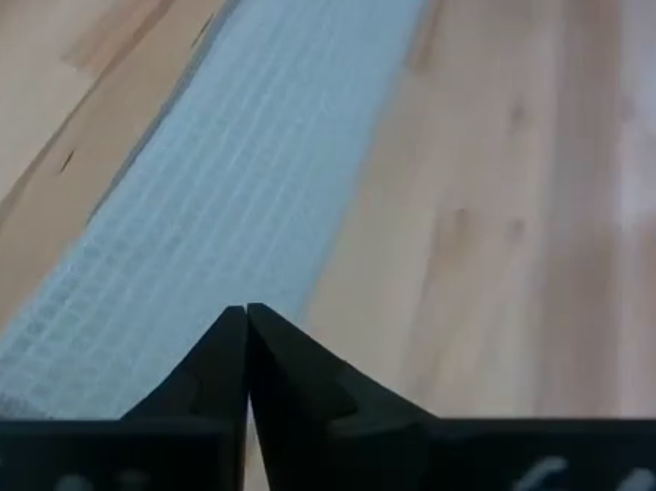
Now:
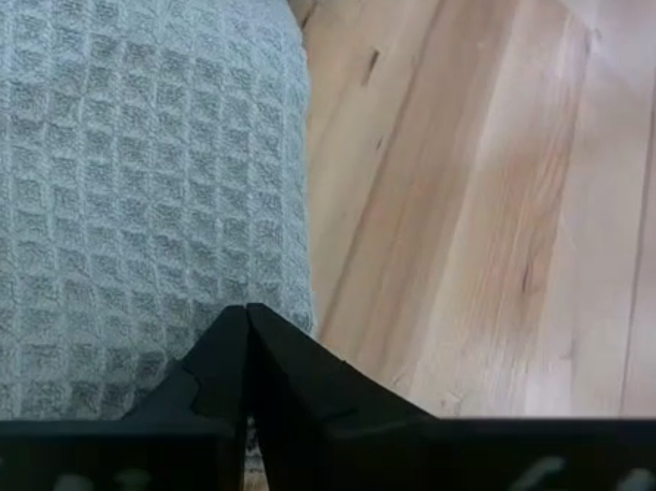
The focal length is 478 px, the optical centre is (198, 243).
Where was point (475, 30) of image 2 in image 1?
[595, 187]
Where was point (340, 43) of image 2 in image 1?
[495, 228]
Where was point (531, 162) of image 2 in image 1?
out of view
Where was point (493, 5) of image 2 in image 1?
[604, 163]
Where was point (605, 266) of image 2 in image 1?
out of view
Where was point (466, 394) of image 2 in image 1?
out of view
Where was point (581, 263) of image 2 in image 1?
out of view
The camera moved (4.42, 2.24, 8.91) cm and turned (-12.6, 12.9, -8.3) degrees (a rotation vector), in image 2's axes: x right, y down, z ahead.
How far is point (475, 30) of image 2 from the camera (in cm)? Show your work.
Match in image 1: (595, 187)
Lens distortion: small
With the camera's turn undone = (595, 187) rotated by (12.6, -12.9, 8.3) degrees = (460, 138)
Parallax in y = 138 - 30 = 108 px
Pixels from centre = 138 - 243 = -105 px
Depth = (focal length * move down - pixels from centre * move ahead) / parallax = (478 * 2.24 - (-105) * 8.91) / 108 = (1070.72 - (-935.55)) / 108 = 2006.27 / 108 = 18.6 cm
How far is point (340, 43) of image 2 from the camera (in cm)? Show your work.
Match in image 1: (495, 228)
Lens distortion: small
With the camera's turn undone = (495, 228) rotated by (12.6, -12.9, 8.3) degrees = (373, 160)
Parallax in y = 160 - 43 = 117 px
Pixels from centre = 160 - 243 = -83 px
Depth = (focal length * move down - pixels from centre * move ahead) / parallax = (478 * 2.24 - (-83) * 8.91) / 117 = (1070.72 - (-739.53)) / 117 = 1810.25 / 117 = 15.5 cm
